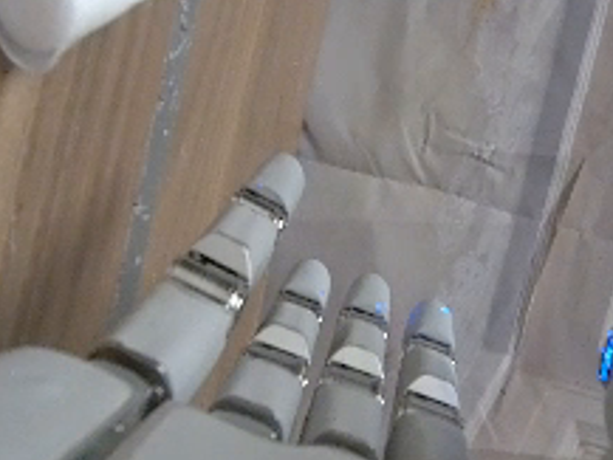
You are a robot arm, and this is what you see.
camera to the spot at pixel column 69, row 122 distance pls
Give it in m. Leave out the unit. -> 0.177
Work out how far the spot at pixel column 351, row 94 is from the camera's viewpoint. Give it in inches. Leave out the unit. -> 19.4
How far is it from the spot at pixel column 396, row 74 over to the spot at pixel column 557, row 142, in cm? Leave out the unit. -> 13.0
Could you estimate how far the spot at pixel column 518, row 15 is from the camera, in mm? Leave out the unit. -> 475
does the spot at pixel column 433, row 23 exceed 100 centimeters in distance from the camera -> No
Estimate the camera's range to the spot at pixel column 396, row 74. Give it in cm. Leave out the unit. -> 48.8
